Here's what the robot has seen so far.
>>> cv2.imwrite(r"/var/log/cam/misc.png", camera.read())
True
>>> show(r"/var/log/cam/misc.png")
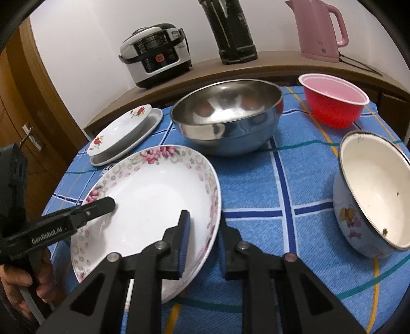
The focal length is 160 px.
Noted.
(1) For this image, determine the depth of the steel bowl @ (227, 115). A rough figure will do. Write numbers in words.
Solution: twenty centimetres
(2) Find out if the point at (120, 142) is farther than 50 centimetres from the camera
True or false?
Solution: false
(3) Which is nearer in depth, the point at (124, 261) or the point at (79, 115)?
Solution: the point at (124, 261)
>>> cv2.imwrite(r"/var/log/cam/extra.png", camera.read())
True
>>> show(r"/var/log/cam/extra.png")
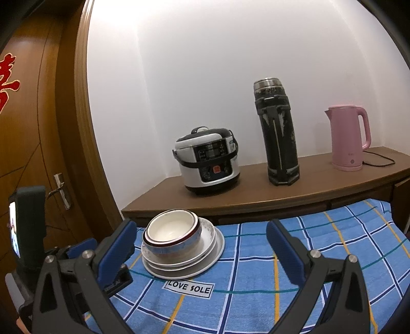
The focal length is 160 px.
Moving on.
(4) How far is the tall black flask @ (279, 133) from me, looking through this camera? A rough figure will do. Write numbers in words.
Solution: thirty-eight centimetres
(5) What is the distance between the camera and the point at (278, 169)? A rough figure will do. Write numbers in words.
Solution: forty-three centimetres
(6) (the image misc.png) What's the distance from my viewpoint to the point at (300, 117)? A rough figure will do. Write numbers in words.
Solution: eighteen centimetres
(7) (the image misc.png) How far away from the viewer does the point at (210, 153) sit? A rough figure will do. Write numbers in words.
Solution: sixteen centimetres
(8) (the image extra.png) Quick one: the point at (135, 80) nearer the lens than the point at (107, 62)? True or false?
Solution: false
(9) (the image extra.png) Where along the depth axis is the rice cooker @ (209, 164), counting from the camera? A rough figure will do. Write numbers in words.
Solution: forty-seven centimetres
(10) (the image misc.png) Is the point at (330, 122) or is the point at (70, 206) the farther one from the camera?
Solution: the point at (70, 206)
